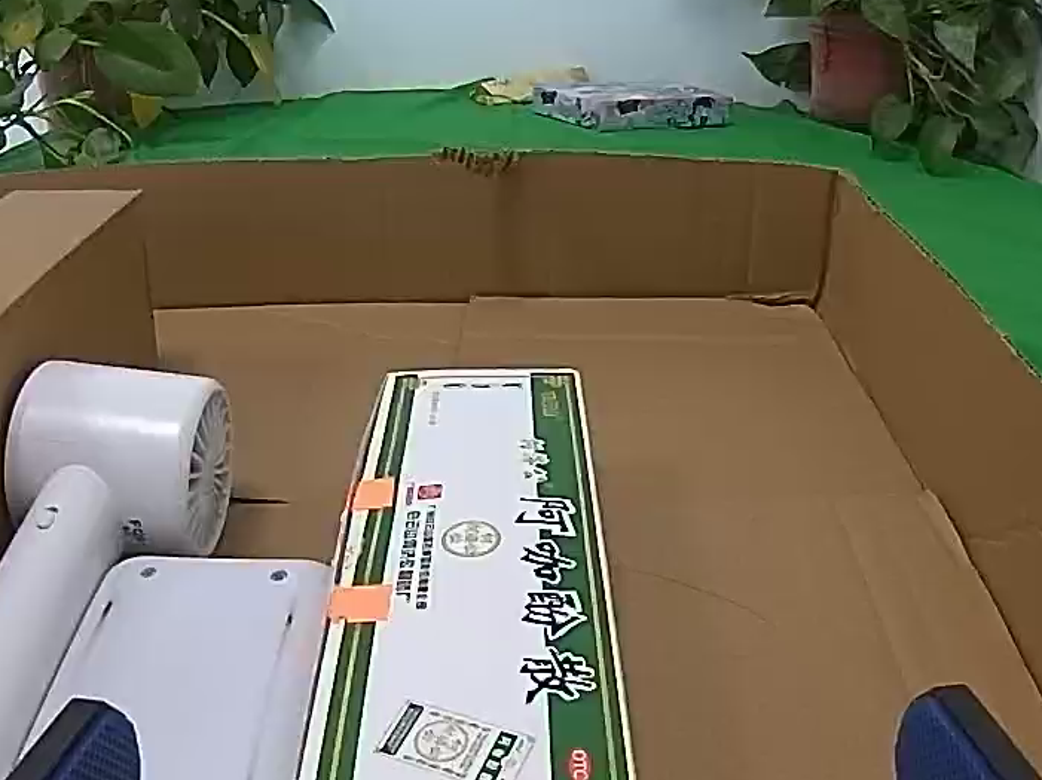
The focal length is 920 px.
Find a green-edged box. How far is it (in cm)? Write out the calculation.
Location: (491, 624)
Opposite edges: (329, 614), (611, 614)
Size in pixels = 611 − 329 = 282 px
True size ≈ 6.1 cm
Distance = focal length × true size / size in pixels = 920 × 6.1 / 282 = 19.9 cm
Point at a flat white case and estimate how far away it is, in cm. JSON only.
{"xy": [201, 684], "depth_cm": 19.0}
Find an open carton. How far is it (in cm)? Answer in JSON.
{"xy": [968, 395], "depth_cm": 27.1}
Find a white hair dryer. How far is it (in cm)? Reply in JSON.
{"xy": [97, 520], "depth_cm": 22.6}
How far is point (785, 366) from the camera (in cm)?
38.3
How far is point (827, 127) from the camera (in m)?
1.012
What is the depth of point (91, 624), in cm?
20.4
